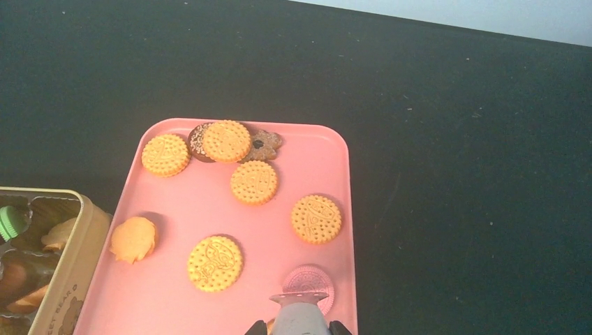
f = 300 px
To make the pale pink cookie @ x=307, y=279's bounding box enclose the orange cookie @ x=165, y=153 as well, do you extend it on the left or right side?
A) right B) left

B) left

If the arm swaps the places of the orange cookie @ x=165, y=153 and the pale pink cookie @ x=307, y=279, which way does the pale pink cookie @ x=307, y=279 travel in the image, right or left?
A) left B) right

A) left

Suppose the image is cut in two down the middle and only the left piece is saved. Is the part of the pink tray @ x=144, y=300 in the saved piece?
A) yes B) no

A) yes

